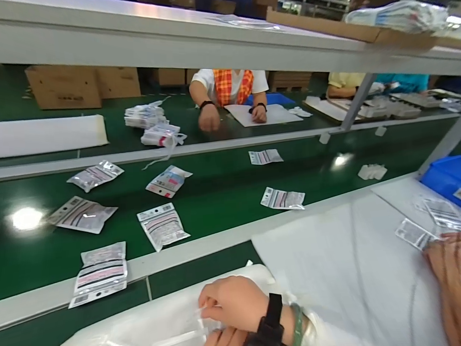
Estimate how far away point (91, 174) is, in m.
0.684
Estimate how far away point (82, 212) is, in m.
0.562
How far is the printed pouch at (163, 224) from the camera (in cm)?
58.2
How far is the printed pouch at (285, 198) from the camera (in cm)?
72.9
